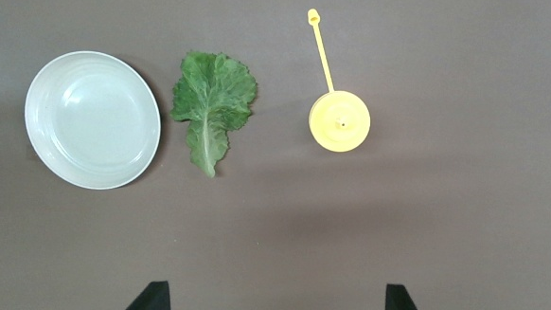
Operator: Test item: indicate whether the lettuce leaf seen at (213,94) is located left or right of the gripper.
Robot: Left.
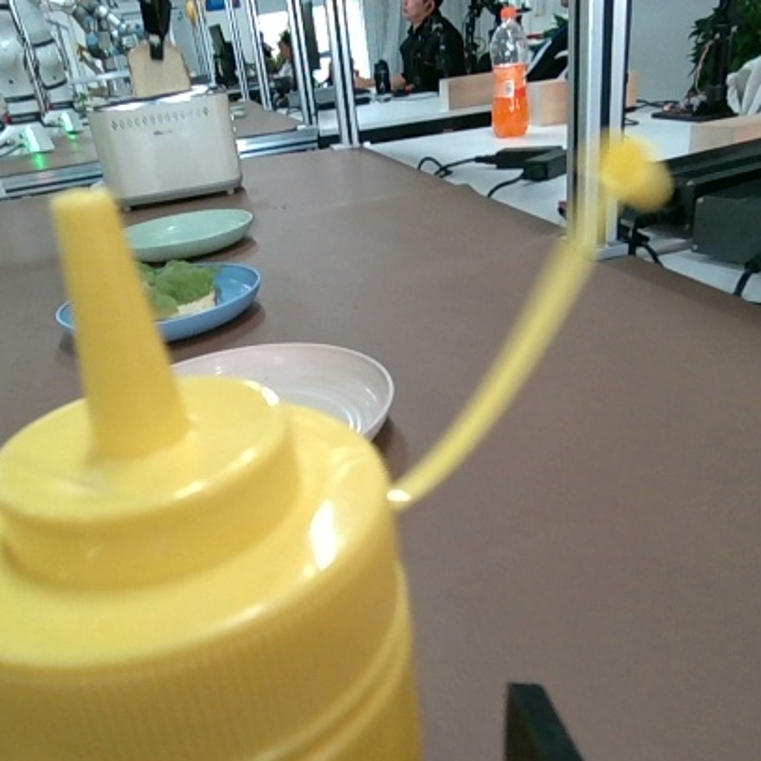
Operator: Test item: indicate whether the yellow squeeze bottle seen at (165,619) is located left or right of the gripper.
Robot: Left.
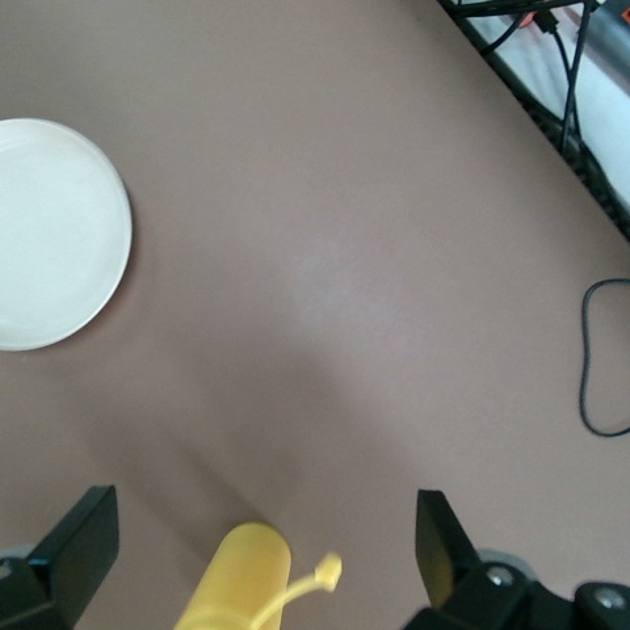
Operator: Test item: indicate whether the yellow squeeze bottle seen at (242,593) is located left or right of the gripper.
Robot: Left.
